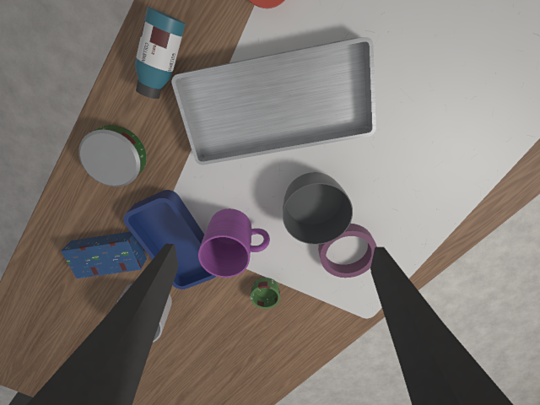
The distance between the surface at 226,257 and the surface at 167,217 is 12 centimetres.
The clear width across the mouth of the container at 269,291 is 5 centimetres.
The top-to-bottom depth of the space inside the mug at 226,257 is 8 centimetres.
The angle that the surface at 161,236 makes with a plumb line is 90°.
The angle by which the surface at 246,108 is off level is 0°.
